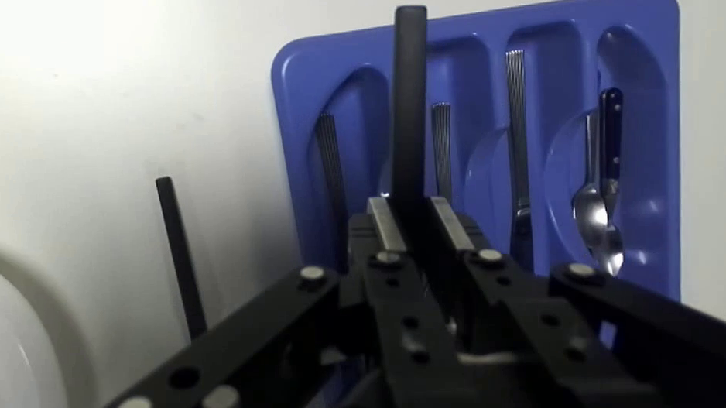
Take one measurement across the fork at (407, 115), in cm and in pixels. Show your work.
Actual size ~ 6.4 cm
Edge pixels: (407, 219), (409, 5)
Size in the image = sqrt((409 - 407)**2 + (219 - 5)**2) = 214 px
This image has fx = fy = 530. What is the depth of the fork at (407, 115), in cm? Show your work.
Depth = focal length * actual size / size in the image = 530 * 6.4 / 214 = 15.9 cm
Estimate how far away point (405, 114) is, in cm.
16.0
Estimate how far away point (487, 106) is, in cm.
34.5
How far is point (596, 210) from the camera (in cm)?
42.8
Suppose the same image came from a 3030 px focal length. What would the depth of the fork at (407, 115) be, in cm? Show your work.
Depth = focal length * actual size / size in the image = 3030 * 6.4 / 214 = 90.6 cm
